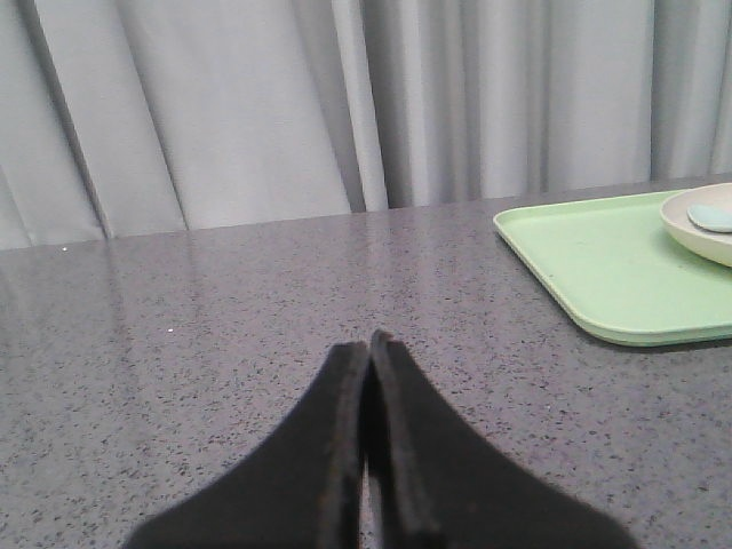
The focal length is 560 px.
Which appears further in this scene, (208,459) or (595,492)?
(208,459)

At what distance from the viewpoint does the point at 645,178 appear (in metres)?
0.664

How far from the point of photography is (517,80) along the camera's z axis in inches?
23.91

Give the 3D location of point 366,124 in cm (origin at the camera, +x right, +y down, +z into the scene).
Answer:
(0.0, -13.4, 60.3)

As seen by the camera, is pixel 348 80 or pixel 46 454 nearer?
pixel 46 454

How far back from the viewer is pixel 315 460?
0.072 metres

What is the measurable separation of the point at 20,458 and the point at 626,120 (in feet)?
2.068

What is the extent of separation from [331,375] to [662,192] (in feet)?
1.796

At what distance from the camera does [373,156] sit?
61.9 cm

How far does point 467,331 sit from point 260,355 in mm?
130

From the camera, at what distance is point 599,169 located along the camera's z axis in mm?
653

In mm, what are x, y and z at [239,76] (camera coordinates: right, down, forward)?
(-134, -182, 591)

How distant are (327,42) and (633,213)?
0.351 meters

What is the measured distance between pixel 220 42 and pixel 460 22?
0.253 metres

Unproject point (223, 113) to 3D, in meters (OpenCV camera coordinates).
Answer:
(-0.154, -0.146, 0.606)

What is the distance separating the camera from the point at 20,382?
0.352 m

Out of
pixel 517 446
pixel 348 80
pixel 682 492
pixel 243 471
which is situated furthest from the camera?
pixel 348 80

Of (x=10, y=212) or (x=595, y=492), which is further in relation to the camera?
(x=10, y=212)

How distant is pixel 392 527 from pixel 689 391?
251 millimetres

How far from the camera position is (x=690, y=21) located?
23.50 inches

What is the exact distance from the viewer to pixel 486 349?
0.327m

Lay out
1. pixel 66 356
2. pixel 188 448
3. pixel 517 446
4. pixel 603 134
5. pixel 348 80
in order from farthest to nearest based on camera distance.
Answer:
1. pixel 603 134
2. pixel 348 80
3. pixel 66 356
4. pixel 188 448
5. pixel 517 446

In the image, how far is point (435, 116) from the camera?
619 mm
